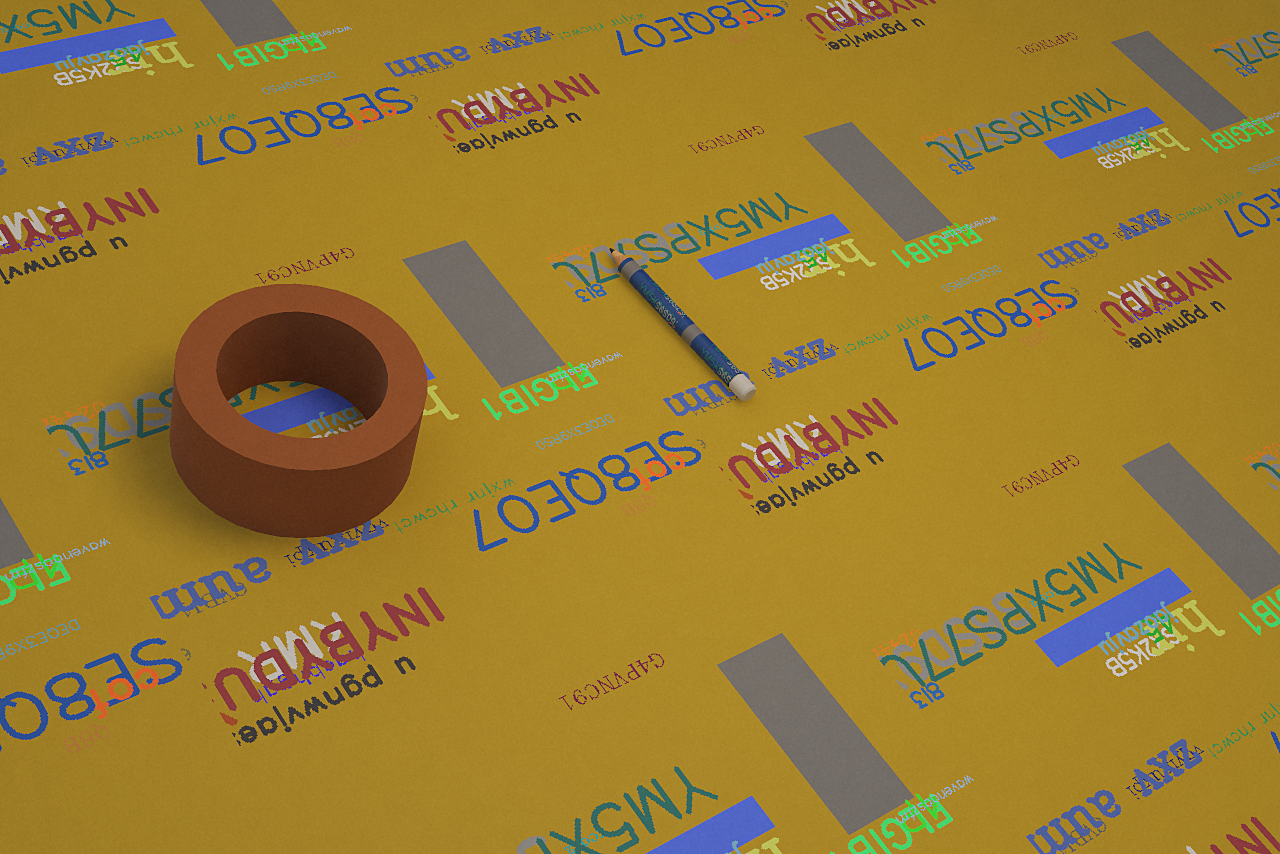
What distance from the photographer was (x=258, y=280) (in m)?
0.923

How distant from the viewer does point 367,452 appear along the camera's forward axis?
2.640ft

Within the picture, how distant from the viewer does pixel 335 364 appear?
2.864 ft

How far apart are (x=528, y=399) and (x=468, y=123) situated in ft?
0.676

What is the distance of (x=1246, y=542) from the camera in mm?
963

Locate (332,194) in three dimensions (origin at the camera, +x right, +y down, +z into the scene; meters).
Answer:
(-0.162, -0.123, 0.976)

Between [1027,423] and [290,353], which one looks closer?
[290,353]

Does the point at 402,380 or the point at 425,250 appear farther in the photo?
the point at 425,250

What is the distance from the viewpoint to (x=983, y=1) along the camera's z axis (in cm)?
124.5

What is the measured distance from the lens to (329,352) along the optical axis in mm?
869

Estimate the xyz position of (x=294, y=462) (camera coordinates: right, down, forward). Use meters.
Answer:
(-0.148, 0.015, 0.792)

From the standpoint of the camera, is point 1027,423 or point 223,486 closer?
point 223,486

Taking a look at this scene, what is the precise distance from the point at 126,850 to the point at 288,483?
16.9cm

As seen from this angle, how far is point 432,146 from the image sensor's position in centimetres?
102.0

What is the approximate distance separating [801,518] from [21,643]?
0.365m

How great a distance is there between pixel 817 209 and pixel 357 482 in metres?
0.369

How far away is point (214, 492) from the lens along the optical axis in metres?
0.815

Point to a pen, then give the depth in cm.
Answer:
(684, 327), 95.9 cm
